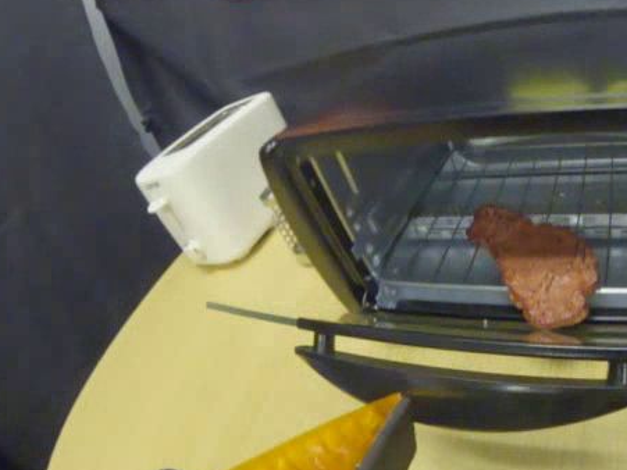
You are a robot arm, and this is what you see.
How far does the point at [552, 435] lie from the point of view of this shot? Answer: I'd estimate 0.219 m.
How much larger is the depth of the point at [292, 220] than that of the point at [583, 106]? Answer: 0.148 m.
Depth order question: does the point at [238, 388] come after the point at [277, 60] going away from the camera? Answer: no
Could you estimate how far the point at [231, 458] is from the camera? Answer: 0.322 m or so.
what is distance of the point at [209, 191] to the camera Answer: 0.528 m, roughly.
